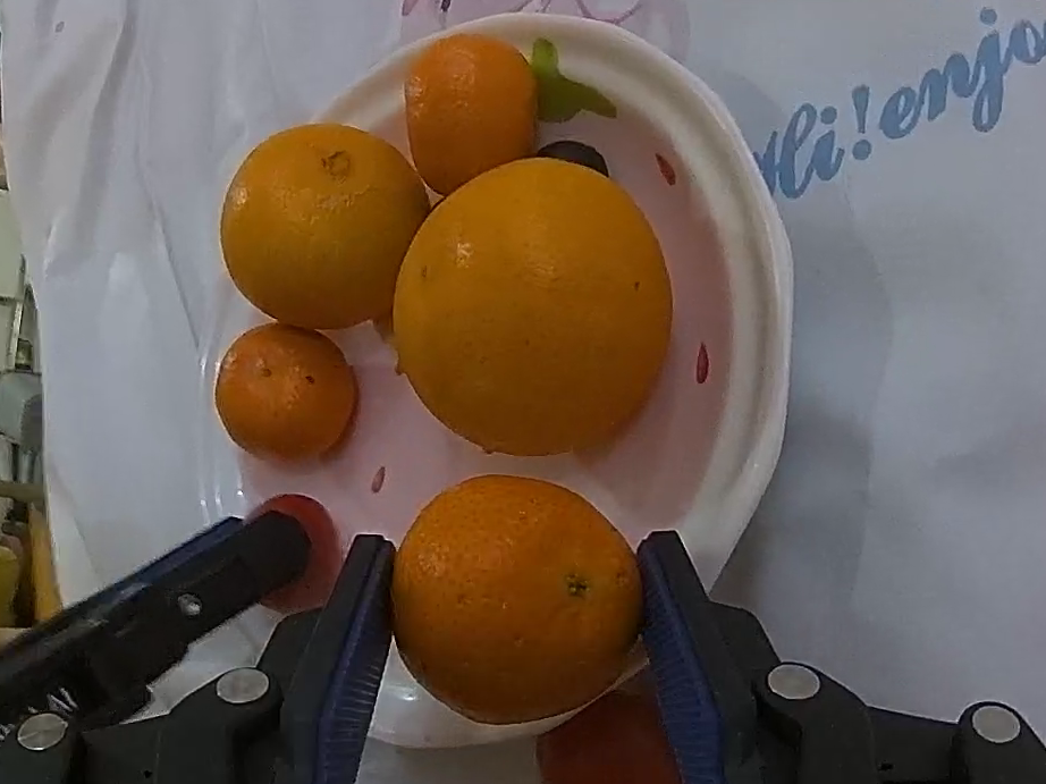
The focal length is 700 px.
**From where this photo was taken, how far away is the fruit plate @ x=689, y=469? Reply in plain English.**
141 mm.

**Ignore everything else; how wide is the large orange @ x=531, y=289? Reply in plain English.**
Roughly 57 mm.

